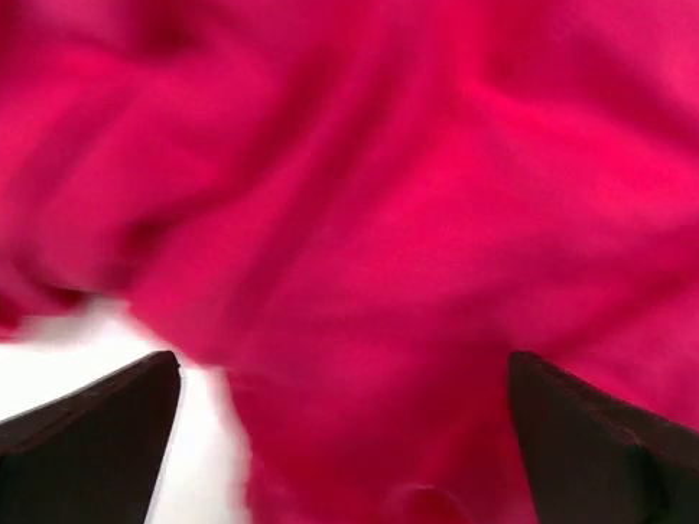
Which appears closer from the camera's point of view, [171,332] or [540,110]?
[540,110]

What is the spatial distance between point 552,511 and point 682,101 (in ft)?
0.295

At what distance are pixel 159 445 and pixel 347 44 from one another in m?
0.105

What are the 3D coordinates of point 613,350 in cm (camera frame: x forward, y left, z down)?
(14.0, -6.7, 2.2)

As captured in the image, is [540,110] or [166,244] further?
[166,244]

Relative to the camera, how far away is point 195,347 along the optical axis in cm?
16.4

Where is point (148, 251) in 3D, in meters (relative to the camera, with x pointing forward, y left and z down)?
(0.162, 0.057, -0.003)

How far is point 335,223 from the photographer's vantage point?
0.142 metres

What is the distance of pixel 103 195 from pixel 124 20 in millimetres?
44

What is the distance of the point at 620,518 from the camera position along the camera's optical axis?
0.271 ft

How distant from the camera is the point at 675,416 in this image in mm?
139

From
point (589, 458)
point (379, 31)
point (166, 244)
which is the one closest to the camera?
point (589, 458)

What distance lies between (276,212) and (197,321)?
0.134 feet

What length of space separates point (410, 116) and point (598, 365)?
78 mm

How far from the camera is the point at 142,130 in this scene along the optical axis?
14.8 cm

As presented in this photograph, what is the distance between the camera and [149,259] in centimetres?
16.1

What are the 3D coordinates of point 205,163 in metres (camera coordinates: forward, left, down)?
(0.148, 0.037, -0.025)

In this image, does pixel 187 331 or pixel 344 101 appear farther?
pixel 187 331

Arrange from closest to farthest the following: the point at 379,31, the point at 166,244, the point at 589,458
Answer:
the point at 589,458 → the point at 379,31 → the point at 166,244

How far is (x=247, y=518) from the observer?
0.183m

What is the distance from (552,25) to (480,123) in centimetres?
2.5

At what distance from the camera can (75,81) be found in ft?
0.500

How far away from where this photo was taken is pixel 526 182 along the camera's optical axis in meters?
0.130
